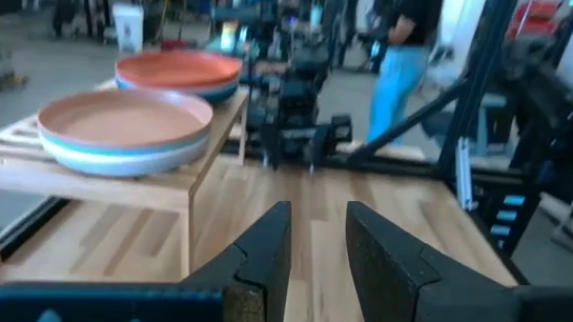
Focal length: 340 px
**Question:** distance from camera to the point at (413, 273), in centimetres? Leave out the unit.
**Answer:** 6.4

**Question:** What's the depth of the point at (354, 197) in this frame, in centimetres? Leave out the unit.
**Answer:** 69.1

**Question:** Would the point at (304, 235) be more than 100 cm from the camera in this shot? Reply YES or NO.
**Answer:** NO.

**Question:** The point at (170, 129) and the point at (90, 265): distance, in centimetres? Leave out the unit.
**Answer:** 22.2

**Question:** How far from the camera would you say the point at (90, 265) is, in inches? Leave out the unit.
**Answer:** 18.2

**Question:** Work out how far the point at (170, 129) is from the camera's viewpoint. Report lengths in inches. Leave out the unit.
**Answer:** 16.3

